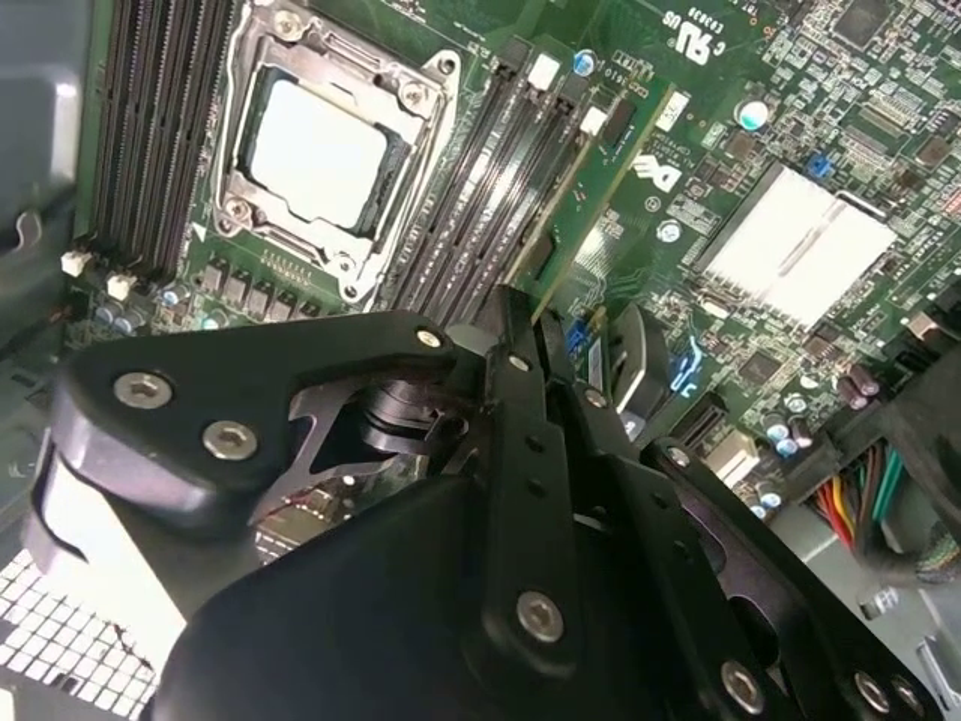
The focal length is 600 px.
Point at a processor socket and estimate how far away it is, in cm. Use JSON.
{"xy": [323, 150], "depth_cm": 20.7}
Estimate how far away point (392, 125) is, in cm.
20.0
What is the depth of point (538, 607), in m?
0.07
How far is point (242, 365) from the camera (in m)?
0.08
